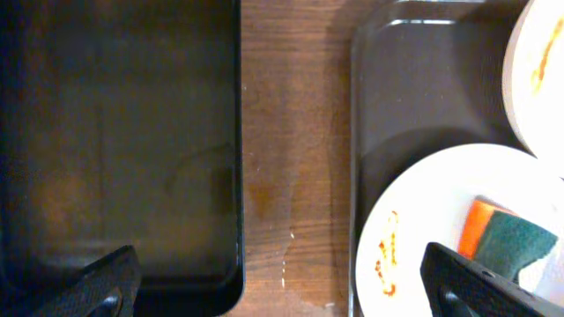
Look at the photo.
<question>How far are you from the sponge near (502, 248)? Measure from the fingertips.
[A] 185.2 cm
[B] 90.4 cm
[C] 21.5 cm
[D] 44.1 cm</question>
<answer>[C]</answer>
